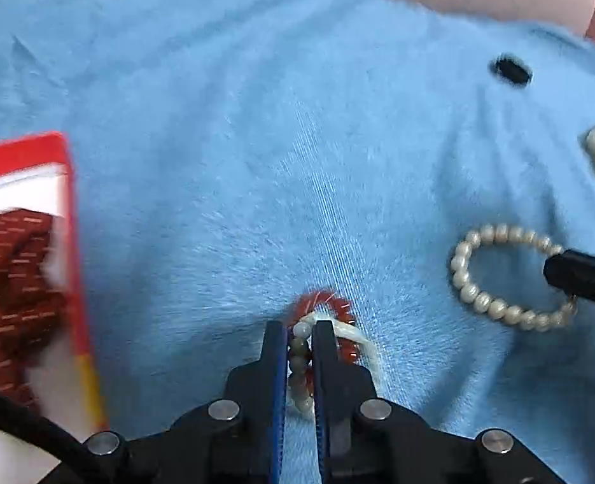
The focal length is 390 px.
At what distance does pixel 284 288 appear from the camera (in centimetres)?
17.4

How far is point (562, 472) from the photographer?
0.144m

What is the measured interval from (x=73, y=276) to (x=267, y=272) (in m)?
0.085

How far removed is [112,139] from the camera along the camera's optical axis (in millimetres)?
199

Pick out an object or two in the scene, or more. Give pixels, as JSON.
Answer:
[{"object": "white pearl bracelet", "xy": [489, 277]}]

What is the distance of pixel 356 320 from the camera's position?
0.568 ft

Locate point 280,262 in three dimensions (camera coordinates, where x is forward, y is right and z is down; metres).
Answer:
(0.180, -0.008, 0.010)

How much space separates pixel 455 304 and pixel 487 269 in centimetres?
3.3

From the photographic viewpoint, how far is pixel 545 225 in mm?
223

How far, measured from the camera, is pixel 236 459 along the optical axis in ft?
0.226

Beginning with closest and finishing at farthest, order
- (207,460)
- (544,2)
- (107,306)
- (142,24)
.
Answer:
(207,460) < (107,306) < (142,24) < (544,2)

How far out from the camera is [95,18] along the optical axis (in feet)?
0.841

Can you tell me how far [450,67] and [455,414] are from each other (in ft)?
0.938

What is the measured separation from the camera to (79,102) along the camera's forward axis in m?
0.210

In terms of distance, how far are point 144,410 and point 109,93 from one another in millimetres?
190

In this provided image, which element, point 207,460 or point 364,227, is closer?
point 207,460

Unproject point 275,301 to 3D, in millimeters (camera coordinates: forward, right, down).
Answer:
(170, -10, 26)

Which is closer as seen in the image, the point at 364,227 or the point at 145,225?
the point at 145,225
